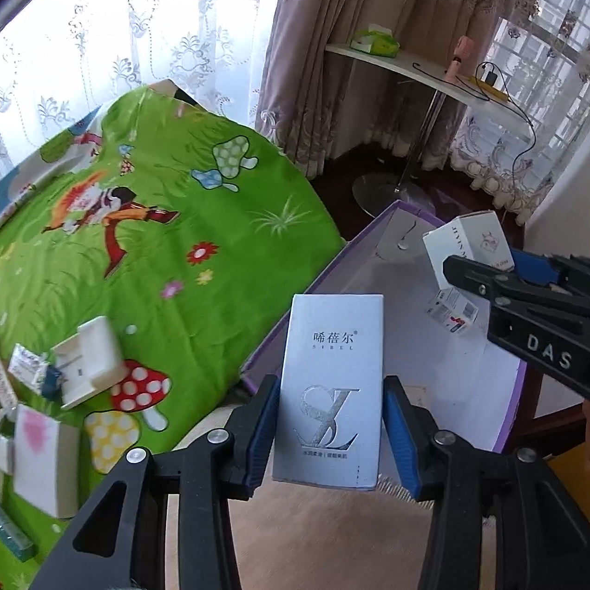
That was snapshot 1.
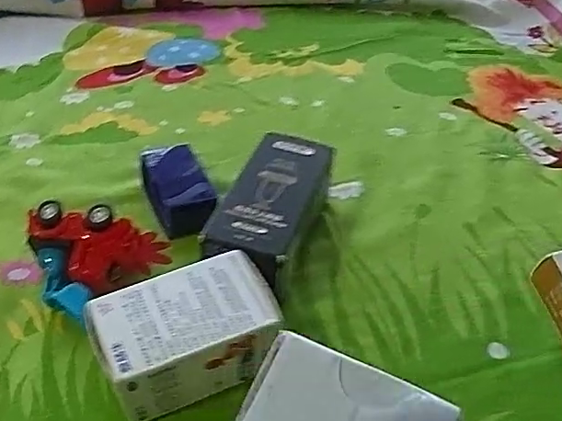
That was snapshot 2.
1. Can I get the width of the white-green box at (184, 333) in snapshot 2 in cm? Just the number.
7.0
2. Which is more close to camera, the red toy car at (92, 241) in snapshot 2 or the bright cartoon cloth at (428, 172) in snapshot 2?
red toy car
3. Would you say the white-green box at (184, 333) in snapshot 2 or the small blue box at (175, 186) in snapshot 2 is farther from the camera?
small blue box
